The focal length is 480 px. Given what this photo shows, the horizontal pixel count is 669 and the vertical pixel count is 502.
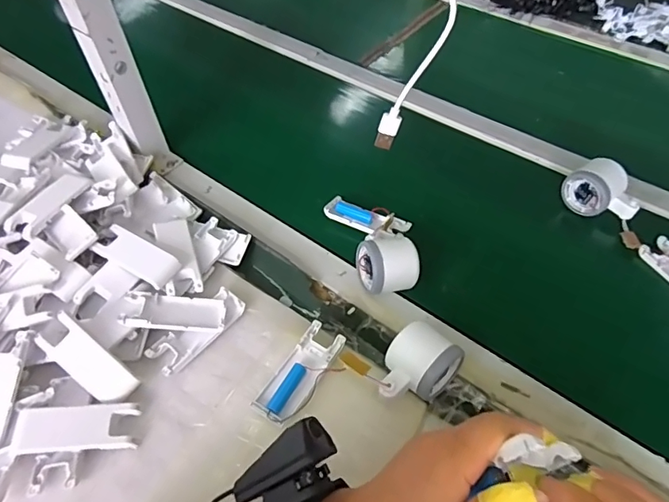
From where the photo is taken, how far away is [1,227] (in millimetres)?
525

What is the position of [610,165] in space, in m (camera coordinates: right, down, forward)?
(0.338, -0.104, 0.587)

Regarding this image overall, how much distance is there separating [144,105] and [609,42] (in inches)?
31.01

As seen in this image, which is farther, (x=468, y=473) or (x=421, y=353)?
(x=421, y=353)

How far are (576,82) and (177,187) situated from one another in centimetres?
65.4

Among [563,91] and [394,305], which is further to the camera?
[563,91]

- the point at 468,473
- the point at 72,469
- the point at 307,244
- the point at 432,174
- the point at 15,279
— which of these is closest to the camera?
the point at 468,473

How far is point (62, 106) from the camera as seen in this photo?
0.790 meters

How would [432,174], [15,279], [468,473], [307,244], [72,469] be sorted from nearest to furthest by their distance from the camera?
1. [468,473]
2. [72,469]
3. [15,279]
4. [307,244]
5. [432,174]

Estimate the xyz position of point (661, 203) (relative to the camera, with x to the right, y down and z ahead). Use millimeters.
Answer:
(428, -62, 628)

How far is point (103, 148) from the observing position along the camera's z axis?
2.093 ft

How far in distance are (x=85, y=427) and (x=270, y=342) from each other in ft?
0.594

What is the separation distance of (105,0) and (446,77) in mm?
544

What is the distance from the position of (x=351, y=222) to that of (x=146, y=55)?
782 mm

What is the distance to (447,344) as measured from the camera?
0.436 metres

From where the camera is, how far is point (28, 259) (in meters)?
0.494

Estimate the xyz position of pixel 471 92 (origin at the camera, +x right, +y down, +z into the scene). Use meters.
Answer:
(0.235, -0.271, 0.822)

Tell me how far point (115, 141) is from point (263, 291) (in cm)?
30.2

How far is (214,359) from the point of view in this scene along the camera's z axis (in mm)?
487

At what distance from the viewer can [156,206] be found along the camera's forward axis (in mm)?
598

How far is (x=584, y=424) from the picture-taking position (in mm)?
445

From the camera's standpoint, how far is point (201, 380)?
0.472m

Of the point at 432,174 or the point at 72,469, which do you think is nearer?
the point at 72,469
